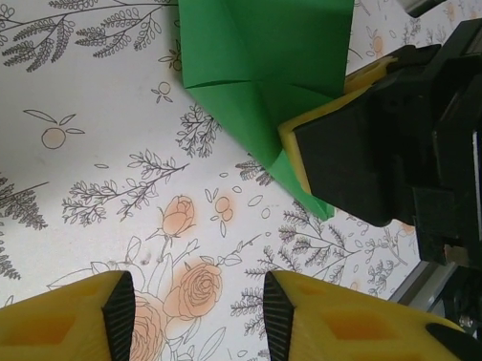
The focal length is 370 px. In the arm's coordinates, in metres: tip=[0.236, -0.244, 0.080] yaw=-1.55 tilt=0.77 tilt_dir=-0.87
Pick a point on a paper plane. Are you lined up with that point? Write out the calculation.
Paper plane: pixel (265, 27)
Spot straight below the gripper: (96, 239)
Gap right in the image ~ 0.075 m
Gap up in the image ~ 0.091 m
Image right, in the arm's axes = (cos(yaw), sin(yaw)) = (cos(-1.55), sin(-1.55)) = (0.021, -1.000)
Image up, in the arm's axes = (-sin(yaw), cos(yaw)) = (1.000, 0.021)
Move = gap right * image right + gap up * image up = 0.075 * (0.021, -1.000) + 0.091 * (1.000, 0.021) = (0.093, -0.073) m
Target = tip + move = (0.236, -0.244) + (0.093, -0.073) = (0.329, -0.317) m
Length of the move = sqrt(0.093**2 + (-0.073)**2) = 0.118 m
Lined up (within 0.02 m)? 0.118 >= 0.02, so no
